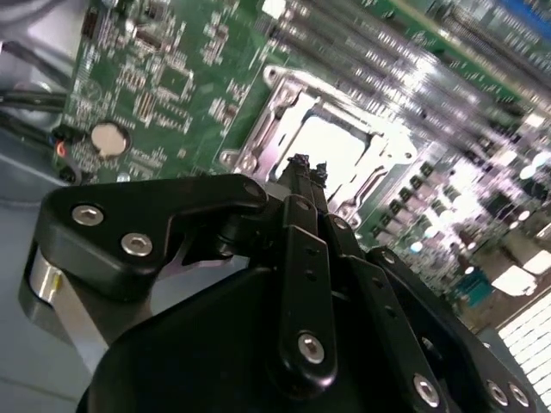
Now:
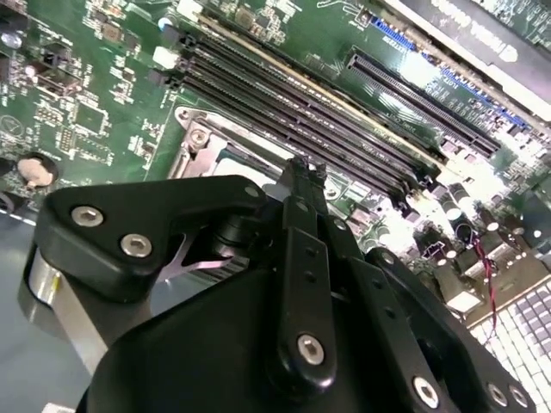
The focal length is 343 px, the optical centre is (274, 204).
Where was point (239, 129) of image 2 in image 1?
[326, 88]
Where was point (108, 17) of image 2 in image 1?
out of view
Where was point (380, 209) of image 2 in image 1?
[453, 172]
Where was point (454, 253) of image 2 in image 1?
[527, 214]
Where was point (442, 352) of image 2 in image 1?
on the gripper
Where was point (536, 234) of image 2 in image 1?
out of view
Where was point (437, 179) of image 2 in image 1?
[519, 132]
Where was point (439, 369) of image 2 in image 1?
on the gripper
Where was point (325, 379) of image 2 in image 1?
on the gripper
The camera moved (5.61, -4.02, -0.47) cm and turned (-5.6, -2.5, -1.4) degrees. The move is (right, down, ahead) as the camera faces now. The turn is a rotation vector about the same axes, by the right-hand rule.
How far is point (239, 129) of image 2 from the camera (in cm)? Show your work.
In image 1: (326, 88)
Lens distortion: small
Corrected for the turn = (326, 88) rotated by (5.6, 2.5, 1.4) degrees = (347, 50)
Parallax in x = 347 − 239 = 108 px
Pixels from centre = 347 − 274 = 73 px
Depth = (focal length × move right − pixels from centre × move ahead) / parallax = (343 × 5.61 − 73 × (-0.47)) / 108 = (1924.23 − (-34.31)) / 108 = 1958.54 / 108 = 18.1 cm
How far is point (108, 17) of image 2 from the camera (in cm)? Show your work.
In image 1: out of view, so can't triangulate
Depth by eye ≈ 15.6 cm
